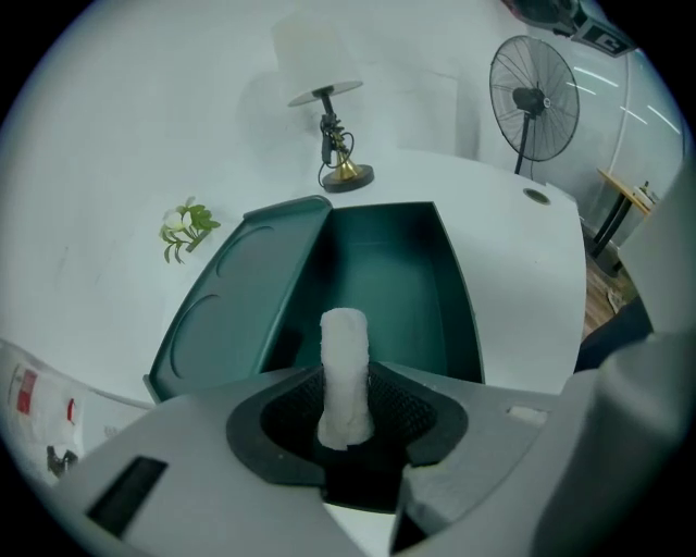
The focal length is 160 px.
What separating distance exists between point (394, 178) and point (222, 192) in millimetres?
403

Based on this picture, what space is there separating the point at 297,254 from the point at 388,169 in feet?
1.241

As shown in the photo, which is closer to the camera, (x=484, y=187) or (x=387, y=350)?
(x=387, y=350)

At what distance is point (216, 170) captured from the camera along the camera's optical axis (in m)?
0.271

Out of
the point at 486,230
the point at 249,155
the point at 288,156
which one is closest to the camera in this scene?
the point at 486,230

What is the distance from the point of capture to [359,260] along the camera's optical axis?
20.6 cm

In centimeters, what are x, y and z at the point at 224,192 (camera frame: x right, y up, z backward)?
(-29.1, 20.7, -30.8)

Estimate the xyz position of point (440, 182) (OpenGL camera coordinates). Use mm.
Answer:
(198, 206, -291)

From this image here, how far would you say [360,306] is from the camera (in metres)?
0.172

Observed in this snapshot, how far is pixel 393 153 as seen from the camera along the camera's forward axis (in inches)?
17.32

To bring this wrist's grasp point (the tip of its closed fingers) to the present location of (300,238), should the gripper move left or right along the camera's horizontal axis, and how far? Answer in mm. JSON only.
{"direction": "left", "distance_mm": 54}

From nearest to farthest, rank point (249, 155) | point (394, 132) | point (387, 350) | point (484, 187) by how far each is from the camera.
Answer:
point (387, 350) < point (484, 187) < point (249, 155) < point (394, 132)

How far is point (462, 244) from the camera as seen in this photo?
19.1cm

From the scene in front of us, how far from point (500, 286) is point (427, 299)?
9.4 cm

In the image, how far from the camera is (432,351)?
0.432 feet

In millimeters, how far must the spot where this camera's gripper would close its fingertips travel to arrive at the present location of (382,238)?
149

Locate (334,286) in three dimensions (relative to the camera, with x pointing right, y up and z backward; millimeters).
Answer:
(-15, -9, -192)

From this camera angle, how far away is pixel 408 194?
0.285m

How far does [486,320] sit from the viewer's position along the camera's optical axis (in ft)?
0.443

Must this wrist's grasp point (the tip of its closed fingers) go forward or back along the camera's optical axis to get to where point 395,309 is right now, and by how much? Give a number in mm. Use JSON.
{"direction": "forward", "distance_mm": 52}

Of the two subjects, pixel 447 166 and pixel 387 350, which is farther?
pixel 447 166

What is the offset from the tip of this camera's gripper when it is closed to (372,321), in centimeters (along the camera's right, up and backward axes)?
(1.7, 1.1, -5.0)

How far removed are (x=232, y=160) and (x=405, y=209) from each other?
39.6 cm

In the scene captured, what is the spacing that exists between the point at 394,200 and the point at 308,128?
31.3 centimetres

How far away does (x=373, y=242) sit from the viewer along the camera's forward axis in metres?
0.212

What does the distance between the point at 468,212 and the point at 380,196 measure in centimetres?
16.3

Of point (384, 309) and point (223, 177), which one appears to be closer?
point (384, 309)
